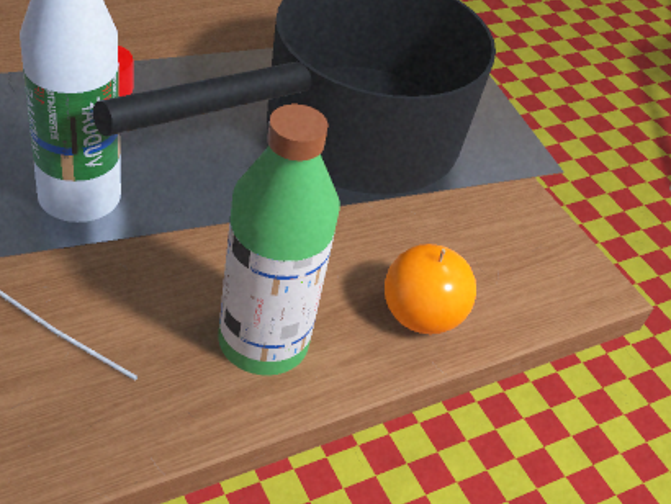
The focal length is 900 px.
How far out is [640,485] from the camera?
1.42 meters

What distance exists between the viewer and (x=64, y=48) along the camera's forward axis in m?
0.53

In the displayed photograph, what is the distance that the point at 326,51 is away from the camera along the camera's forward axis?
78.3cm

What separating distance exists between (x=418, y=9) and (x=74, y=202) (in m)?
0.34

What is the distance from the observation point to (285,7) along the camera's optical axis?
698mm

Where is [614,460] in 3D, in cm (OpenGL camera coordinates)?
(43.6, -32.7, -144.3)

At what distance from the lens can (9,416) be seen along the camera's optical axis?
0.52 metres

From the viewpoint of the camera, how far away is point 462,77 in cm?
75.0

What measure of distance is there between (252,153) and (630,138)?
1521 mm

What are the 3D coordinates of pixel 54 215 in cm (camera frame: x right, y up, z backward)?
(-20.0, 2.6, -62.7)

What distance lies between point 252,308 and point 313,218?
7.7cm

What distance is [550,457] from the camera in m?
1.43

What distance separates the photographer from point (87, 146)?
22.91 inches
